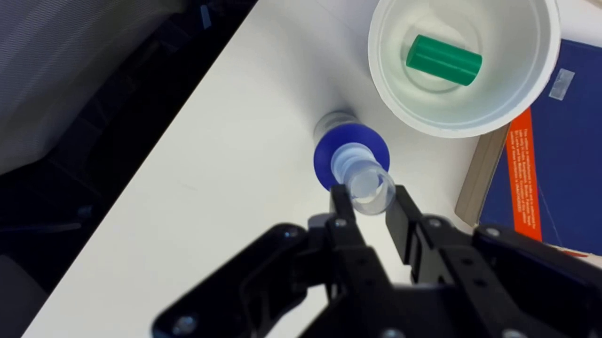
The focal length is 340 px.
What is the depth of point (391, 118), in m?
0.36
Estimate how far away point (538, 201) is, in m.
0.33
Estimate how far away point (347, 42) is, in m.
0.35
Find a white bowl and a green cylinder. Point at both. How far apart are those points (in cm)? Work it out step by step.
White bowl: at (390, 100), depth ~ 30.2 cm
Green cylinder: at (444, 60), depth ~ 31.8 cm
Difference across the image ~ 6.7 cm
Depth difference = 31.8 - 30.2 = 1.6 cm
Total distance = sqrt(difference across the image**2 + depth difference**2) = sqrt(6.7**2 + 1.6**2) = 6.9 cm
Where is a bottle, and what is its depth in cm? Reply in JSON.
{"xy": [324, 162], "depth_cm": 23.9}
